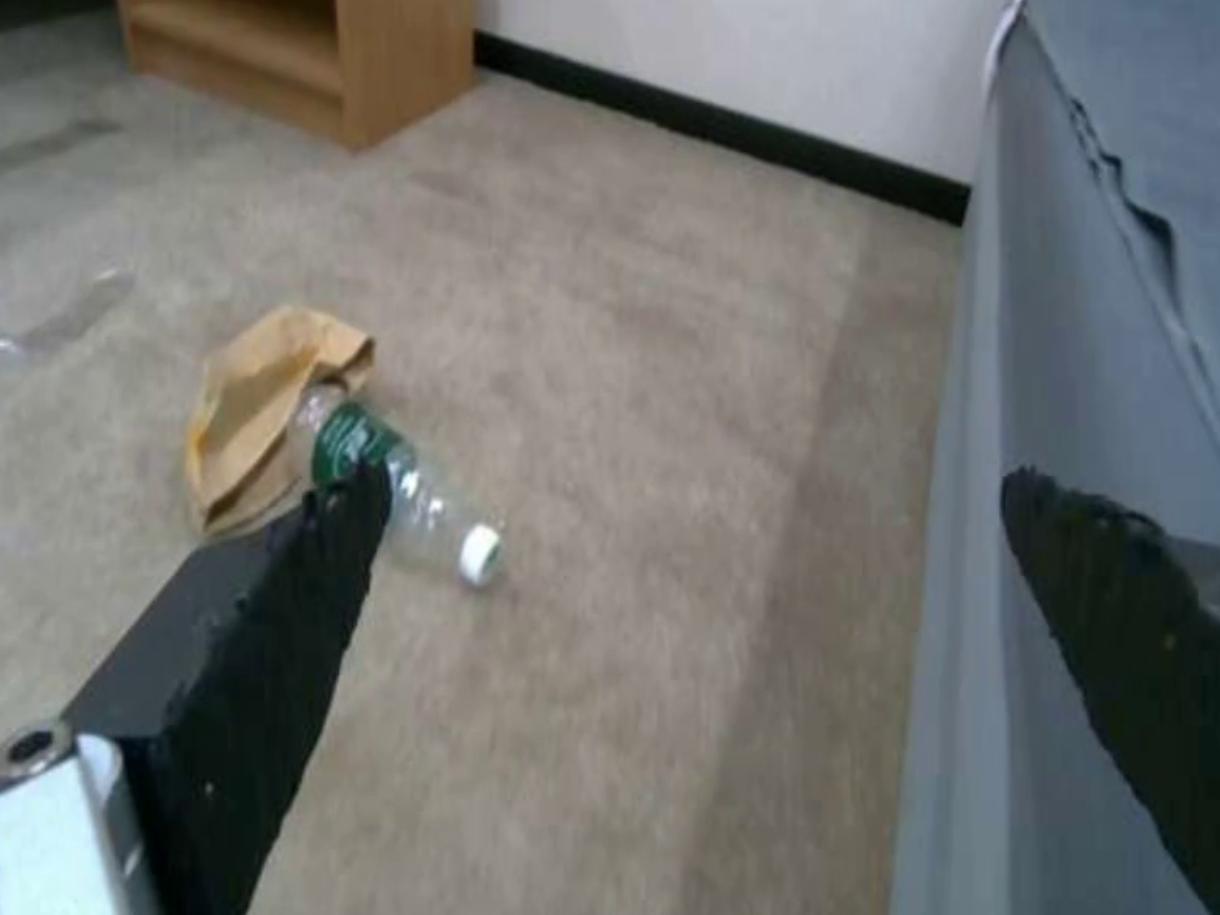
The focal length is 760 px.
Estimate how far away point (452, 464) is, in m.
0.659
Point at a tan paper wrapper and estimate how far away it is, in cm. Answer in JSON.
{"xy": [257, 413], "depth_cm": 58.7}
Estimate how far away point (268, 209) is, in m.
0.905
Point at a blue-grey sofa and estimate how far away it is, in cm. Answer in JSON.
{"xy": [1136, 316], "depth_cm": 26.2}
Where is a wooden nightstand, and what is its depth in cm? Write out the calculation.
Location: (312, 7)
Endpoints: (125, 38), (473, 38)
Size in the image = 473 - 125 = 348 px
Physical size: about 50.6 cm
Distance from the camera = focal length * physical size / size in the image = 760 * 50.6 / 348 = 110.5 cm
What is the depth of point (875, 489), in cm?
72.1
